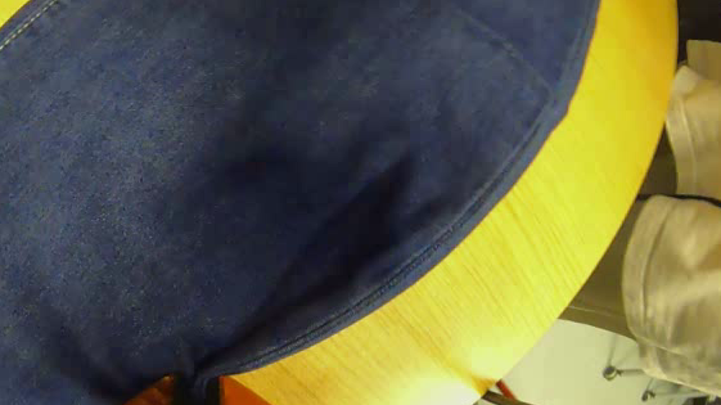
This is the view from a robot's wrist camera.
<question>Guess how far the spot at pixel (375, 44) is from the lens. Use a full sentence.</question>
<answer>Seen from the camera, the spot at pixel (375, 44) lies at a depth of 0.143 m.</answer>
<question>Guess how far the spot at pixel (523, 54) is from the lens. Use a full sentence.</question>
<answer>Seen from the camera, the spot at pixel (523, 54) lies at a depth of 0.164 m.</answer>
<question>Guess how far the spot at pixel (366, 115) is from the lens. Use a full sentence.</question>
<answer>Seen from the camera, the spot at pixel (366, 115) lies at a depth of 0.140 m.</answer>
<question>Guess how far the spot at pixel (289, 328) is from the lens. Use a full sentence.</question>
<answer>Seen from the camera, the spot at pixel (289, 328) lies at a depth of 0.126 m.</answer>
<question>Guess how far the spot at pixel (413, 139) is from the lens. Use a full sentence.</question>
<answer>Seen from the camera, the spot at pixel (413, 139) lies at a depth of 0.144 m.</answer>
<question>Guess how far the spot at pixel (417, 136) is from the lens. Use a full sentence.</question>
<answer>Seen from the camera, the spot at pixel (417, 136) lies at a depth of 0.144 m.</answer>
